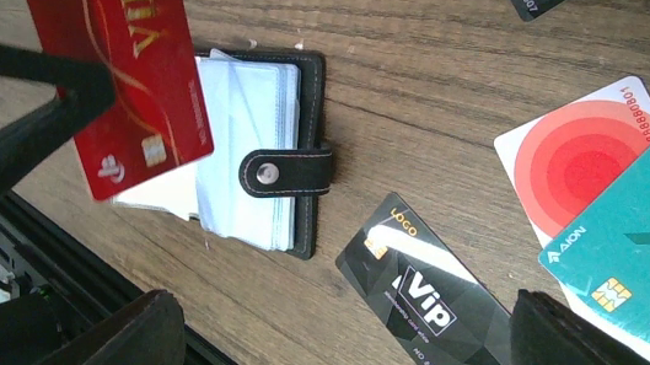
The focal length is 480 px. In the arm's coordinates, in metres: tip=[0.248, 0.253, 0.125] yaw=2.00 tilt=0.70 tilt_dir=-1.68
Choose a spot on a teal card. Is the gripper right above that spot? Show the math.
Teal card: at (645, 256)
Where the gripper would land: (518, 212)
Error right in the image ≈ 0.043 m
Error up in the image ≈ -0.009 m
Image right, in the arm's axes = (cos(yaw), sin(yaw)) = (cos(2.00), sin(2.00)) = (-0.416, 0.909)
Image up, in the arm's axes = (-sin(yaw), cos(yaw)) = (-0.909, -0.416)
Move = error right * image right + error up * image up = 0.043 * (-0.416, 0.909) + (-0.009) * (-0.909, -0.416) = (-0.010, 0.043) m
New position = tip + move = (0.248, 0.253) + (-0.010, 0.043) = (0.238, 0.296) m
Distance to move = sqrt((-0.010)^2 + 0.043^2) = 0.044 m
Lined up (within 0.02 m)? 0.044 >= 0.02, so no
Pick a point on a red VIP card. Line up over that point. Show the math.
Red VIP card: at (108, 5)
Where the gripper would land: (518, 212)
Error right in the image ≈ -0.110 m
Error up in the image ≈ 0.076 m
Image right, in the arm's axes = (cos(yaw), sin(yaw)) = (cos(2.00), sin(2.00)) = (-0.416, 0.909)
Image up, in the arm's axes = (-sin(yaw), cos(yaw)) = (-0.909, -0.416)
Move = error right * image right + error up * image up = -0.110 * (-0.416, 0.909) + 0.076 * (-0.909, -0.416) = (-0.023, -0.132) m
New position = tip + move = (0.248, 0.253) + (-0.023, -0.132) = (0.225, 0.121) m
Distance to move = sqrt((-0.023)^2 + (-0.132)^2) = 0.134 m
Lined up before the move (within 0.02 m)? 0.134 >= 0.02, so no
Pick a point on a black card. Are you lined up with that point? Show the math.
Black card: at (441, 315)
Where the gripper would land: (518, 212)
Error right in the image ≈ -0.031 m
Error up in the image ≈ -0.051 m
Image right, in the arm's axes = (cos(yaw), sin(yaw)) = (cos(2.00), sin(2.00)) = (-0.416, 0.909)
Image up, in the arm's axes = (-sin(yaw), cos(yaw)) = (-0.909, -0.416)
Move = error right * image right + error up * image up = -0.031 * (-0.416, 0.909) + (-0.051) * (-0.909, -0.416) = (0.059, -0.007) m
New position = tip + move = (0.248, 0.253) + (0.059, -0.007) = (0.307, 0.246) m
Distance to move = sqrt(0.059^2 + (-0.007)^2) = 0.059 m
Lined up (within 0.02 m)? 0.059 >= 0.02, so no
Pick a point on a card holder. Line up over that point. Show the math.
Card holder: at (299, 173)
Where the gripper would land: (518, 212)
Error right in the image ≈ -0.089 m
Error up in the image ≈ 0.010 m
Image right, in the arm's axes = (cos(yaw), sin(yaw)) = (cos(2.00), sin(2.00)) = (-0.416, 0.909)
Image up, in the arm's axes = (-sin(yaw), cos(yaw)) = (-0.909, -0.416)
Move = error right * image right + error up * image up = -0.089 * (-0.416, 0.909) + 0.010 * (-0.909, -0.416) = (0.028, -0.085) m
New position = tip + move = (0.248, 0.253) + (0.028, -0.085) = (0.276, 0.168) m
Distance to move = sqrt(0.028^2 + (-0.085)^2) = 0.089 m
Lined up before the move (within 0.02 m)? 0.089 >= 0.02, so no
